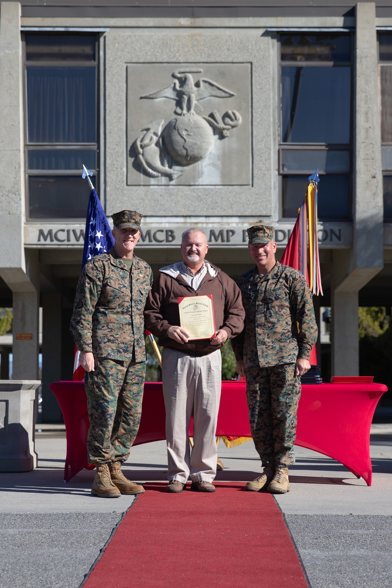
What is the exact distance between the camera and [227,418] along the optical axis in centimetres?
589

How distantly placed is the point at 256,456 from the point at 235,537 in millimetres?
5211

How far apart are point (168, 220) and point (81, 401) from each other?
26.3 ft

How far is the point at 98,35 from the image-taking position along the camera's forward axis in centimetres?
1377

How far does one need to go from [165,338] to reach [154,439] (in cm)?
120

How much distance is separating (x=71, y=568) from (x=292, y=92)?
12455mm

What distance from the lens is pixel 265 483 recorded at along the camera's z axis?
5391 mm

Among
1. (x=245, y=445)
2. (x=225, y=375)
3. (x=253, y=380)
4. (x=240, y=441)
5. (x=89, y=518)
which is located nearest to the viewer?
(x=89, y=518)

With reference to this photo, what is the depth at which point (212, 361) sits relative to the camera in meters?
5.33

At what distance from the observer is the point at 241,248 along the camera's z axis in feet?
47.5

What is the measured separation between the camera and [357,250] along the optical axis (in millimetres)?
13523

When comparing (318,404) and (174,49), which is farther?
(174,49)

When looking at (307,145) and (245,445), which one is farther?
(307,145)

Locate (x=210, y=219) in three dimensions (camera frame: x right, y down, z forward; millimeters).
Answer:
(297, -1540, 13594)

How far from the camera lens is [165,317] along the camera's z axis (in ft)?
17.8

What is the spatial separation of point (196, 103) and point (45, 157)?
11.1 ft

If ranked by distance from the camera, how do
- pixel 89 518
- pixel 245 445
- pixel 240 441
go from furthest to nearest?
pixel 245 445 > pixel 240 441 > pixel 89 518

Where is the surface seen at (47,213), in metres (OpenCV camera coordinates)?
(-3.12, -1.69, 13.77)

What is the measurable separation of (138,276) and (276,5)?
10433 millimetres

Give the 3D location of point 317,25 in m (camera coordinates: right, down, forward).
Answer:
(2.55, -5.62, 13.73)

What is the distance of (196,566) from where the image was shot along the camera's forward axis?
3176mm

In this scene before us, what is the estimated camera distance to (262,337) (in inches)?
213

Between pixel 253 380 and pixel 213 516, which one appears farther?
pixel 253 380
